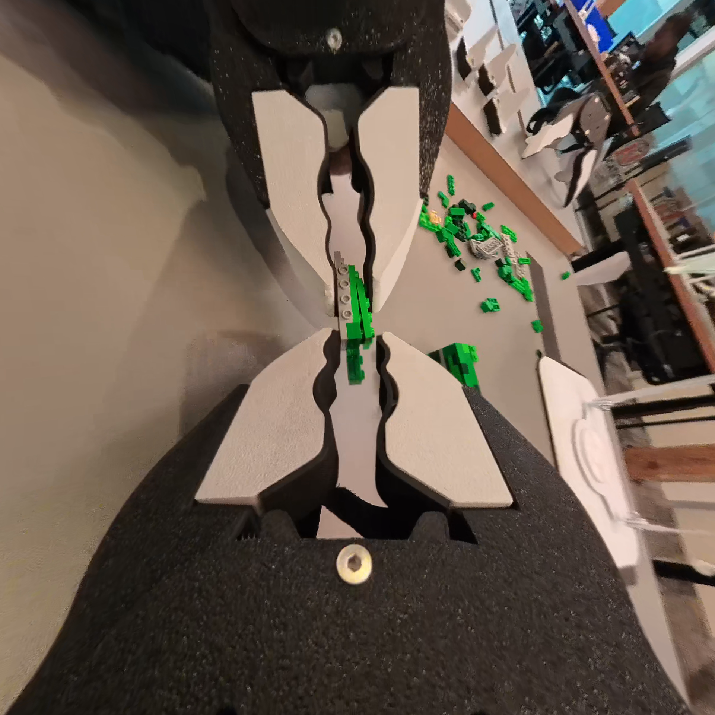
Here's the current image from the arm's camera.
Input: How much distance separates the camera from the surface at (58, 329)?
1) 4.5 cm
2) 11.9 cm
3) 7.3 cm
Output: 2)
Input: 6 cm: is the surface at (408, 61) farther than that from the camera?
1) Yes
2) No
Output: 1)
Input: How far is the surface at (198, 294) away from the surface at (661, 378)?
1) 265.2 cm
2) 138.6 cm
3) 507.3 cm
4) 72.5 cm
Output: 1)
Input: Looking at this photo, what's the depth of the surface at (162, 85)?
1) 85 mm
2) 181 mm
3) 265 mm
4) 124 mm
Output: 2)
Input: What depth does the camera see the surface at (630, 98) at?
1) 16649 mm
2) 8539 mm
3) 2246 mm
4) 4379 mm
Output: 3)
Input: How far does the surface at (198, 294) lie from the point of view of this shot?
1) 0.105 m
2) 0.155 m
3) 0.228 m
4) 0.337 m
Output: 2)
